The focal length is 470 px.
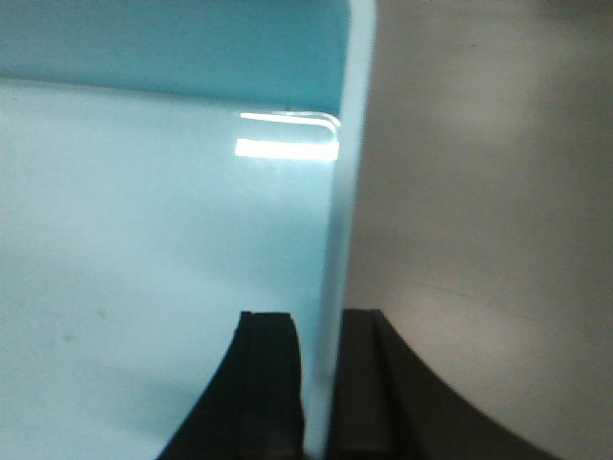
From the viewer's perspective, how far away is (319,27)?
0.127 meters

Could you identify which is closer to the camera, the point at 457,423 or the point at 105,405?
the point at 457,423

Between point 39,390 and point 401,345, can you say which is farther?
point 39,390

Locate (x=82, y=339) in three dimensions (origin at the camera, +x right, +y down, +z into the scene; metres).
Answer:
(-0.097, 0.055, 0.208)

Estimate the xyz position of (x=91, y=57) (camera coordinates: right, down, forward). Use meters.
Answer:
(-0.082, -0.060, 0.183)

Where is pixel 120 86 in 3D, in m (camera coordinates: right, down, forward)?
(-0.080, -0.055, 0.206)

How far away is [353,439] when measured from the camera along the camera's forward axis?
75 mm

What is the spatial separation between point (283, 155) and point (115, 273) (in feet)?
0.296

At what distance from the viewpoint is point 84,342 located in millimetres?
208

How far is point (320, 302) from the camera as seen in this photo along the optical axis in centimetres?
20.4

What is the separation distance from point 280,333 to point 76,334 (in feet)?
0.484

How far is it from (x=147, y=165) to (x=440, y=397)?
16.8 centimetres

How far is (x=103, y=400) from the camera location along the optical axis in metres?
0.204

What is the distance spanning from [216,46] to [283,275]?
0.100m

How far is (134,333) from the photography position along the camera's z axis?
208 millimetres

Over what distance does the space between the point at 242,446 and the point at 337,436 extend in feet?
0.051

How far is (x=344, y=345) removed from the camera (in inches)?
3.68

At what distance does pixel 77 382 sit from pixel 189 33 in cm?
15.4

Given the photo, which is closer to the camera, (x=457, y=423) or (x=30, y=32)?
(x=457, y=423)

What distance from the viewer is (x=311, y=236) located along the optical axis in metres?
0.211

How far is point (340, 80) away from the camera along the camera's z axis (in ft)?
0.538
